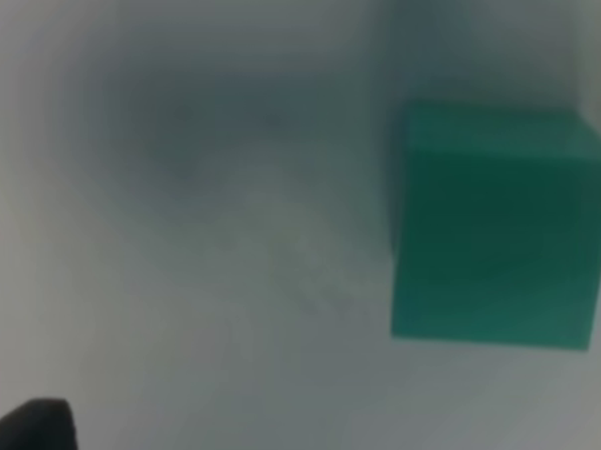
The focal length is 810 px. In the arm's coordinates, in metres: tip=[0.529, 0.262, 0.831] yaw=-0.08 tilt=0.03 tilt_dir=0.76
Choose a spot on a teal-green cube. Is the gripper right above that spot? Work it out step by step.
Teal-green cube: pixel (509, 194)
Spot straight below the gripper: (406, 318)
Error right in the image: about 0.019 m
Error up in the image: about 0.024 m
Image right, in the arm's axes = (cos(yaw), sin(yaw)) = (cos(-0.08), sin(-0.08)) = (0.997, -0.080)
Image up, in the arm's axes = (-sin(yaw), cos(yaw)) = (0.080, 0.997)
Move = error right * image right + error up * image up = 0.019 * (0.997, -0.080) + 0.024 * (0.080, 0.997) = (0.021, 0.022) m
New position = tip + move = (0.529, 0.262) + (0.021, 0.022) = (0.550, 0.284) m
Distance to move = sqrt(0.021^2 + 0.022^2) = 0.030 m
Lined up (within 0.02 m)? 0.030 >= 0.02, so no
